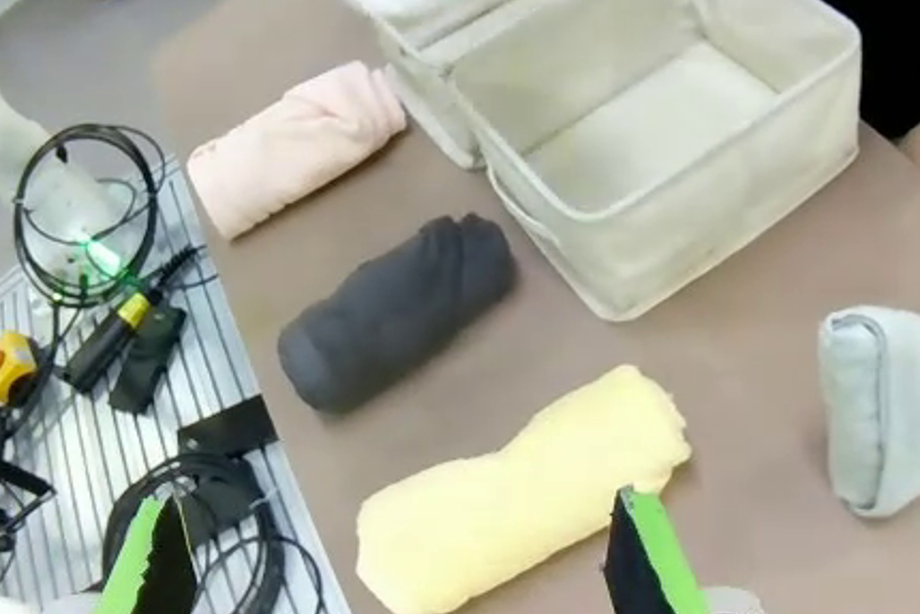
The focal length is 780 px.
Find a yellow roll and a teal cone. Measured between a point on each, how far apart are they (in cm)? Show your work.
Yellow roll: at (523, 490), depth ≈ 48.9 cm
Teal cone: at (918, 396), depth ≈ 37.0 cm
Offset in the image plane ≈ 22.5 cm
Depth offset = 48.9 - 37.0 = 11.9 cm
Straight-line distance = sqrt(offset in the image plane^2 + depth offset^2) = sqrt(22.5^2 + 11.9^2) = 25.5 cm
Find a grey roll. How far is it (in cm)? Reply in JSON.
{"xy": [394, 313], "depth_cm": 61.1}
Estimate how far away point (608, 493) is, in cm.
48.4
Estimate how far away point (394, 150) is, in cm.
80.5
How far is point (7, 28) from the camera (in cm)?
385.1
